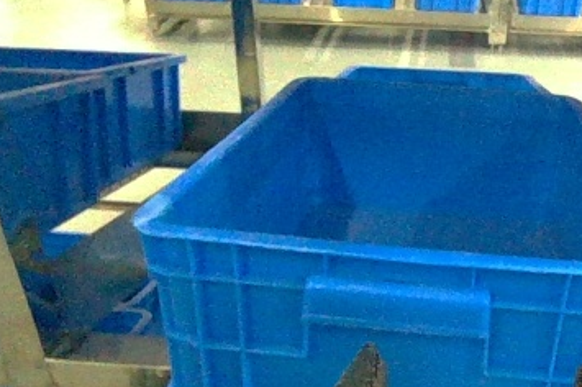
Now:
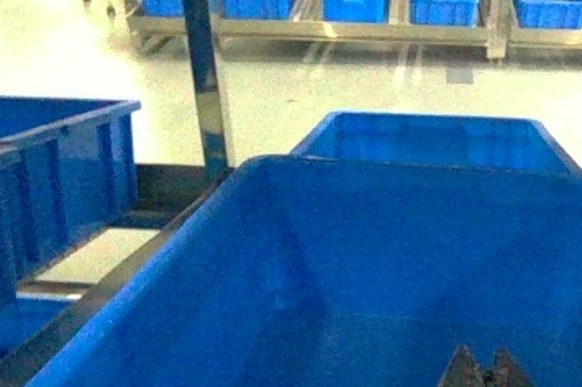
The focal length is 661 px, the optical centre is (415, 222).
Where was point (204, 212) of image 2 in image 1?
[268, 106]
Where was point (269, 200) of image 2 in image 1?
[311, 113]
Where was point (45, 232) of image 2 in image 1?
[115, 153]
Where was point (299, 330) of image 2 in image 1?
[332, 219]
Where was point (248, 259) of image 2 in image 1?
[296, 154]
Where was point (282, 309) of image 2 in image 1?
[318, 204]
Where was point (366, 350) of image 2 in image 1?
[386, 232]
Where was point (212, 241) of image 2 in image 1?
[274, 128]
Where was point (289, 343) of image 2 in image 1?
[325, 226]
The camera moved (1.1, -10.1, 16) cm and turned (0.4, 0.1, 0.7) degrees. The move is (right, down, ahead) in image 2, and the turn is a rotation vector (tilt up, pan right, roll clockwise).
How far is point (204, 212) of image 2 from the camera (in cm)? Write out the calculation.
In image 1: (268, 106)
Lens distortion: small
Corrected for the turn = (268, 106) rotated by (-0.4, -0.1, -0.7) degrees = (266, 113)
Disparity in y = 113 − 212 = -99 px
Pixels from centre = 113 − 222 = -109 px
Depth = (focal length × move down − pixels from centre × move ahead) / disparity = (661 × (-10.1) − (-109) × 16) / (-99) = (-6676.1 − (-1744)) / (-99) = -4932.1 / (-99) = 49.8 cm
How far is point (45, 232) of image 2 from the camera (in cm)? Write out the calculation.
In image 1: (115, 153)
Lens distortion: small
Corrected for the turn = (115, 153) rotated by (-0.4, -0.1, -0.7) degrees = (113, 161)
Disparity in y = 161 − 232 = -71 px
Pixels from centre = 161 − 222 = -61 px
Depth = (focal length × move down − pixels from centre × move ahead) / disparity = (661 × (-10.1) − (-61) × 16) / (-71) = (-6676.1 − (-976)) / (-71) = -5700.1 / (-71) = 80.3 cm
